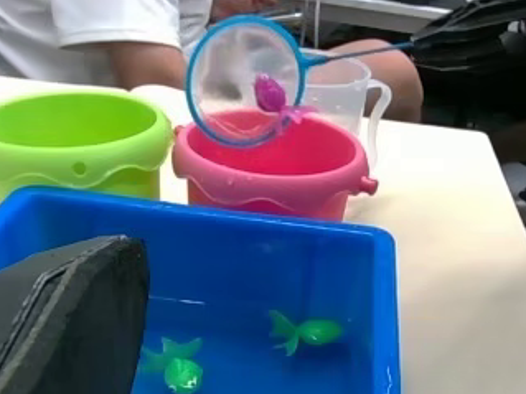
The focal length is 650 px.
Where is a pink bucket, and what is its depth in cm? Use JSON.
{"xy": [309, 150], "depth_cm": 41.5}
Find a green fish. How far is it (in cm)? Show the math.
Position in the image: (315, 332)
Edges: (272, 331), (332, 342)
Size in pixels = √((332 - 272)² + (342 - 331)²) = 61 px
Real size ≈ 3.3 cm
Depth = focal length · real size / size in pixels = 650 · 3.3 / 61 = 35.2 cm
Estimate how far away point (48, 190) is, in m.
0.34
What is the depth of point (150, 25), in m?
0.87
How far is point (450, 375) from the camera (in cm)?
35.7
